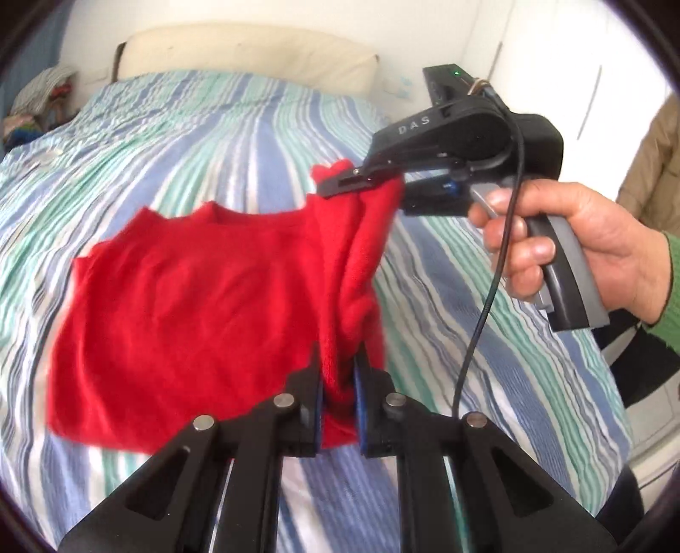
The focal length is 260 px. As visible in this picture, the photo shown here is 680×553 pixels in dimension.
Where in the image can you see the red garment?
[191, 306]

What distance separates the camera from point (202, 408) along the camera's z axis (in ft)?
0.413

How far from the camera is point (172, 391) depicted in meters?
0.126

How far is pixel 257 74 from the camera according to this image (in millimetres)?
1073

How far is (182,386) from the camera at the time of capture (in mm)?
130

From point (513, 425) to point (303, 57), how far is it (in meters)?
1.715

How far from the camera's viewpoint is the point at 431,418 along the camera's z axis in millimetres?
66

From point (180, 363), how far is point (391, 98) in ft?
6.529

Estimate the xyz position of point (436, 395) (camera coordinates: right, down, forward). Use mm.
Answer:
(83, 94, 194)

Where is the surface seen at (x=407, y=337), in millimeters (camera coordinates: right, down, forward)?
(66, 52, 234)

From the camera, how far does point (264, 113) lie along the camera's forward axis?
2.886 feet

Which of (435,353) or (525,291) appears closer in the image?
(525,291)

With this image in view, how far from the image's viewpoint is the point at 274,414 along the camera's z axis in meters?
0.070

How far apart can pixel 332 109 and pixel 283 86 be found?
0.307 m

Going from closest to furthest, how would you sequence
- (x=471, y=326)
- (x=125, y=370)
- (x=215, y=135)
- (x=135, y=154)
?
(x=125, y=370), (x=471, y=326), (x=135, y=154), (x=215, y=135)

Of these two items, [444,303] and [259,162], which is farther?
[259,162]

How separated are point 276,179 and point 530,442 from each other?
0.477 meters

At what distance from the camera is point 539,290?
0.141 metres
